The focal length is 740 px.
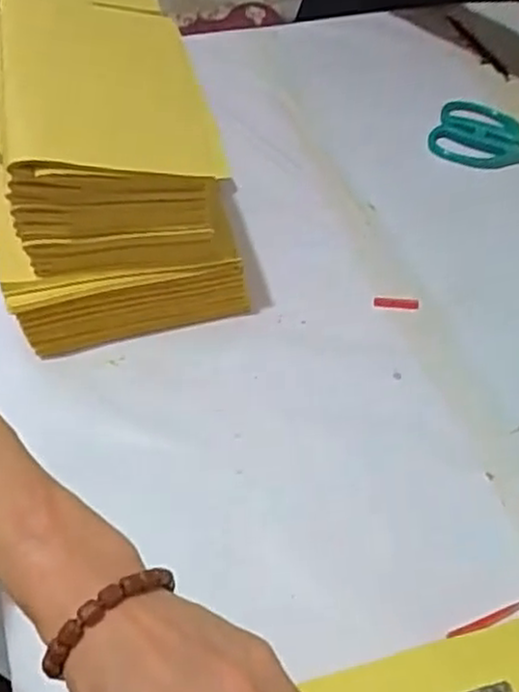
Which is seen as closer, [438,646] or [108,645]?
[108,645]

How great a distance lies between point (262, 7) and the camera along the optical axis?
1.281 metres

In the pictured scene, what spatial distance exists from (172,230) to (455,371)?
22.1 centimetres

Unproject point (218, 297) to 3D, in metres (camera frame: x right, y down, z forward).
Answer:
(-0.030, -0.034, 0.524)

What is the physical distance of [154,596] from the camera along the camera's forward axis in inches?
11.46

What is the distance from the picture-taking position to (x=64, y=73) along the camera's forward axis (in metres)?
0.541

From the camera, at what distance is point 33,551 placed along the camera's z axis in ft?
0.927

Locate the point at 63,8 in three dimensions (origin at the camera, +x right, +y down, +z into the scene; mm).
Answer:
(-145, -248, 546)

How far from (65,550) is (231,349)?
0.260m

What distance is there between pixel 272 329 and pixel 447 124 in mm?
298

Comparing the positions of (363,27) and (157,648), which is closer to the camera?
(157,648)

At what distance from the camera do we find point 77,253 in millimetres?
458

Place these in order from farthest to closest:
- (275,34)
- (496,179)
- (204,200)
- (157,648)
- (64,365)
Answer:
1. (275,34)
2. (496,179)
3. (64,365)
4. (204,200)
5. (157,648)

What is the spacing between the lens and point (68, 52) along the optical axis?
54.0 centimetres

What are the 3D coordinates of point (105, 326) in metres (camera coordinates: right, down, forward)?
(-0.107, -0.013, 0.507)

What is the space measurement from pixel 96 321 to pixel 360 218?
0.256 m

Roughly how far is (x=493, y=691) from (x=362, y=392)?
227mm

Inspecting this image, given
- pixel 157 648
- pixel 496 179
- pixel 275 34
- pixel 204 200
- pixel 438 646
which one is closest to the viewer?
pixel 157 648

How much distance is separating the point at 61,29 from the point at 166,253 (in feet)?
0.669

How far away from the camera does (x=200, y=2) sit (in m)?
1.259

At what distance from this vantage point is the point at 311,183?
0.648 meters

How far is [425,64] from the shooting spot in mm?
750
